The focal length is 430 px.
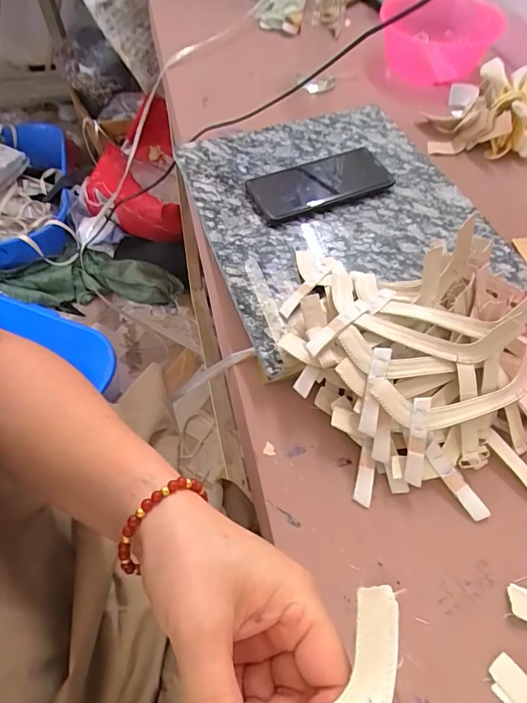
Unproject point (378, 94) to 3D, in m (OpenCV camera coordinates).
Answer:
(0.192, -0.425, 0.720)

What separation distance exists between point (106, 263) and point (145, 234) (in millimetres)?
144

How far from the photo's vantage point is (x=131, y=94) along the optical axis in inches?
49.92

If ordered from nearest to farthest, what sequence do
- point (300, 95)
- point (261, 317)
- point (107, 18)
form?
point (261, 317)
point (300, 95)
point (107, 18)

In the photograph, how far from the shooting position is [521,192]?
1.886ft

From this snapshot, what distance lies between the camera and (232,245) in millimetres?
463

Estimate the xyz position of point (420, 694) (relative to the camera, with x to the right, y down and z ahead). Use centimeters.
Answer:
(10.6, 23.0, 29.0)

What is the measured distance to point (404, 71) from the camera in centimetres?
70.5

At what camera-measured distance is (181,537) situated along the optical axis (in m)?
0.203

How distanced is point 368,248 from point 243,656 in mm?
379

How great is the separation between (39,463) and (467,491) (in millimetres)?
320

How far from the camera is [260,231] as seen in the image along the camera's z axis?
1.551ft

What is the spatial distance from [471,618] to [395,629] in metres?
0.169

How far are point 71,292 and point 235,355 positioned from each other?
1038 mm

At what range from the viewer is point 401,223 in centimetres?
47.9

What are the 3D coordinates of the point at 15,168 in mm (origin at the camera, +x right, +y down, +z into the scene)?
(-766, -567, 1350)

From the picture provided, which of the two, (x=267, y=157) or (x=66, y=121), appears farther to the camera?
(x=66, y=121)

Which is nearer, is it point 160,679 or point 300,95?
point 160,679

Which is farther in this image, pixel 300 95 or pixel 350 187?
pixel 300 95

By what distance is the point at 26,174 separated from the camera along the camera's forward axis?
4.624ft

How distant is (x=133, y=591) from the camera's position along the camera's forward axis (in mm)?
347

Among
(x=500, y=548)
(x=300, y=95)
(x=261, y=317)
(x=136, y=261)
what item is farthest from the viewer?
(x=136, y=261)

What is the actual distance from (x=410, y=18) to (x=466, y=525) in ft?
2.549
